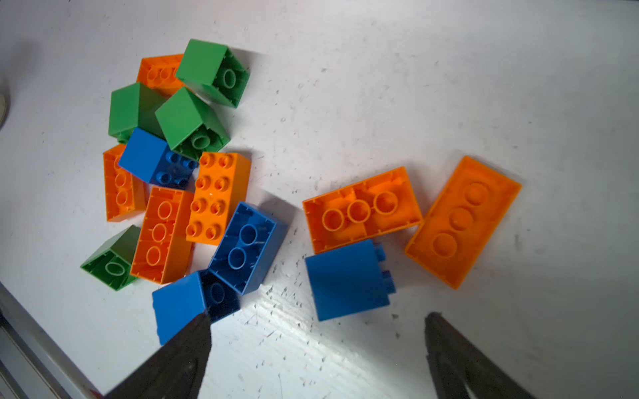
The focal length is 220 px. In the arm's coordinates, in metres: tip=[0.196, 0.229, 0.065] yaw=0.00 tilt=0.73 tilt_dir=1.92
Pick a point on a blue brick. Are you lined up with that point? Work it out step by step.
Blue brick: at (345, 280)
Spot straight below the gripper: (330, 308)
Error right in the picture ≈ 0.009 m
Error up in the picture ≈ 0.014 m
Picture right, in the arm's axes = (cos(yaw), sin(yaw)) = (cos(0.00), sin(0.00)) = (1.000, 0.000)
Picture up, in the arm's axes = (-sin(yaw), cos(yaw)) = (0.000, 1.000)
Move = error right × picture right + error up × picture up = 0.009 × (1.000, 0.000) + 0.014 × (0.000, 1.000) = (0.009, 0.014) m
New position = tip + move = (0.196, 0.229) + (0.009, 0.014) = (0.205, 0.243) m
Length of the move = √(0.009² + 0.014²) = 0.017 m
Lined up (within 0.02 m)? 0.017 < 0.02, so yes
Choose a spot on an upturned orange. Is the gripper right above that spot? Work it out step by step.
Upturned orange: at (361, 206)
Spot straight below the gripper: (330, 308)
Error right in the picture ≈ 0.018 m
Error up in the picture ≈ 0.052 m
Picture right, in the arm's axes = (cos(yaw), sin(yaw)) = (cos(0.00), sin(0.00)) = (1.000, 0.000)
Picture up, in the arm's axes = (-sin(yaw), cos(yaw)) = (0.000, 1.000)
Move = error right × picture right + error up × picture up = 0.018 × (1.000, 0.000) + 0.052 × (0.000, 1.000) = (0.018, 0.052) m
New position = tip + move = (0.196, 0.229) + (0.018, 0.052) = (0.214, 0.281) m
Length of the move = √(0.018² + 0.052²) = 0.055 m
Lined up (within 0.02 m)? 0.055 ≥ 0.02, so no
